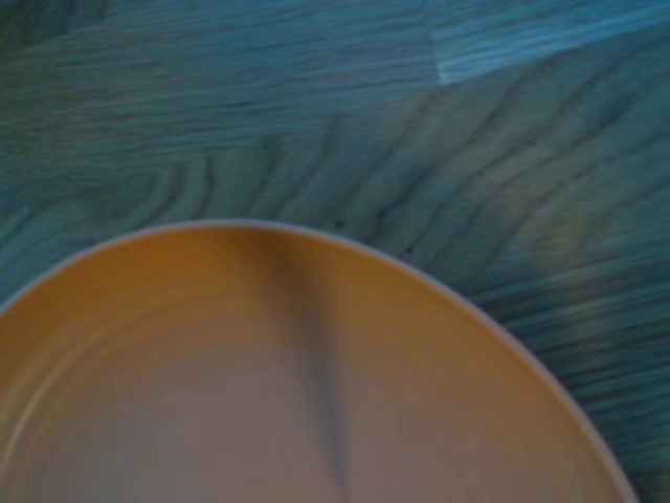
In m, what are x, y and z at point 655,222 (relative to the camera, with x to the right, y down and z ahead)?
(0.070, -0.007, 0.142)

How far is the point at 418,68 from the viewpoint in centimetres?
15.6

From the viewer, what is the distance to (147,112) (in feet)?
0.576

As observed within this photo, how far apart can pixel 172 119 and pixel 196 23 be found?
0.027 m

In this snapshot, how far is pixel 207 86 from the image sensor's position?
0.562 feet

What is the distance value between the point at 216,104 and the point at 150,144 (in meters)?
0.022

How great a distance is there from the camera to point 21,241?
0.184 metres

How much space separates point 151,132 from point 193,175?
0.70 inches

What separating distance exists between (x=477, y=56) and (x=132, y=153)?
97mm

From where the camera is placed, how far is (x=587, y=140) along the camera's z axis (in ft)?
0.479

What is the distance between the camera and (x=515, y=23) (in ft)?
0.494

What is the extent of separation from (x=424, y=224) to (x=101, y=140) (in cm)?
9.5

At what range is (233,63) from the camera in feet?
0.556

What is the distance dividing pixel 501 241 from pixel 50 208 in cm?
12.7

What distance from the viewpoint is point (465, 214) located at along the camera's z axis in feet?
0.500

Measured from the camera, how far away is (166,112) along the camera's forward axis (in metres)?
0.174

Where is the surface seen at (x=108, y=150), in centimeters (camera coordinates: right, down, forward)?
(-6.6, -3.0, 17.8)

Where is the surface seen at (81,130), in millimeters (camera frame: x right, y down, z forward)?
(-75, -36, 181)
